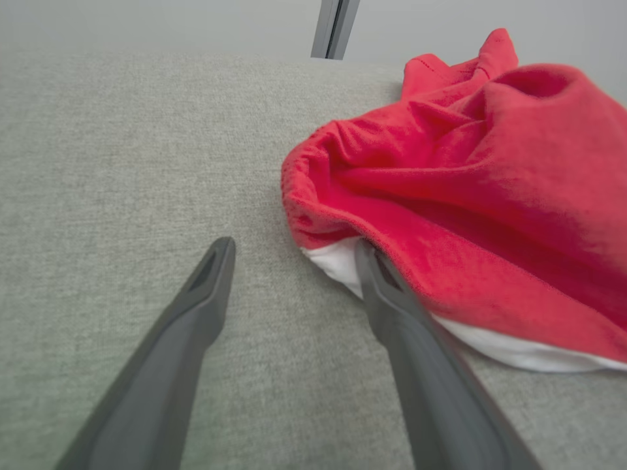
Say the depth of the surface at (4,59). Give it in centimetres. Roughly is fine. Return JSON.
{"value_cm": 19}
I'm trying to tell which is farther from the camera, the surface at (464,384) or the surface at (554,31). Return JSON.
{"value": "surface at (554,31)"}
From where this photo was taken, how far away is the surface at (31,34) (centimetres)? Roughly is fine. Return JSON.
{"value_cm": 43}
whats closer to the camera the surface at (228,129) or the surface at (21,433)
Return JSON.
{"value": "surface at (21,433)"}
I need to know if the surface at (308,318) is closer than 20 centimetres to the camera. Return JSON.
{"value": true}
The surface at (31,34) and the surface at (464,384): distance (centimetres)? Roughly is fine. Return JSON.
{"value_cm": 66}
